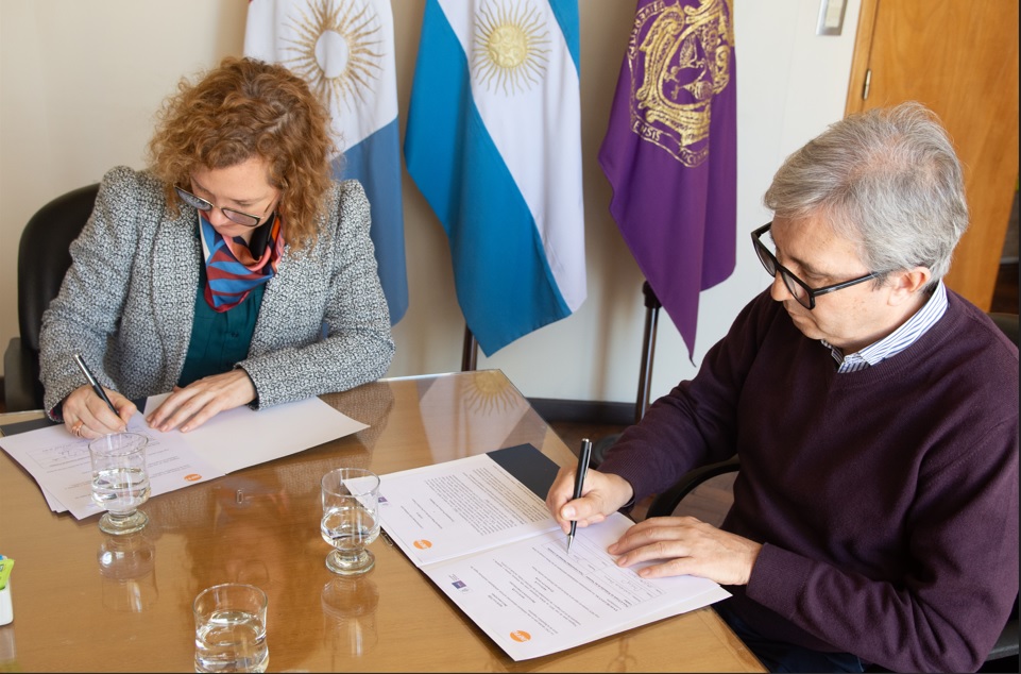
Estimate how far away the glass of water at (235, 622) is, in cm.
95.6
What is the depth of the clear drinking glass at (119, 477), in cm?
119.4
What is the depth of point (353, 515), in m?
1.14
